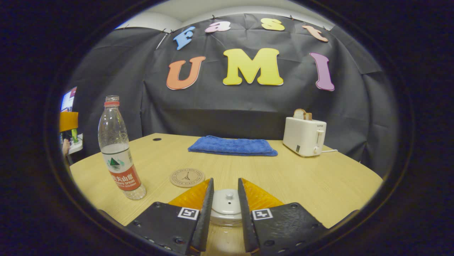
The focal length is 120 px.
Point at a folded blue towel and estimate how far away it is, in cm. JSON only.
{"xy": [232, 145], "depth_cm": 50.4}
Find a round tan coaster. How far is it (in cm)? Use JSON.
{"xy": [187, 177], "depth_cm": 27.2}
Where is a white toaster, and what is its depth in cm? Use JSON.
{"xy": [305, 136], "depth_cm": 39.3}
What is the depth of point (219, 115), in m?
0.743
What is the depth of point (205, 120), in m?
0.779
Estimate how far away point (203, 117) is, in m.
0.779
